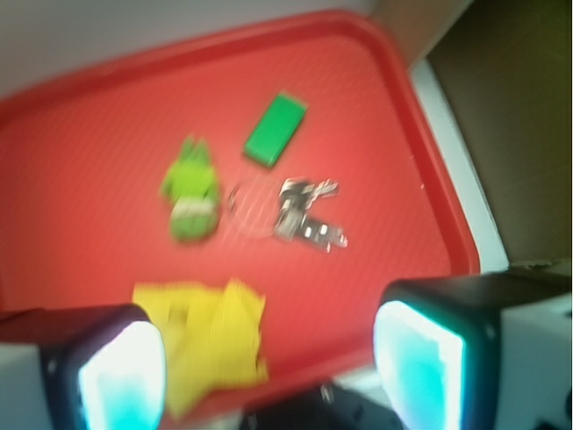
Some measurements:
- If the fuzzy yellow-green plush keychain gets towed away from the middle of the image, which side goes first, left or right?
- Left.
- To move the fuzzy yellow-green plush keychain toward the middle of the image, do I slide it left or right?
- Right.
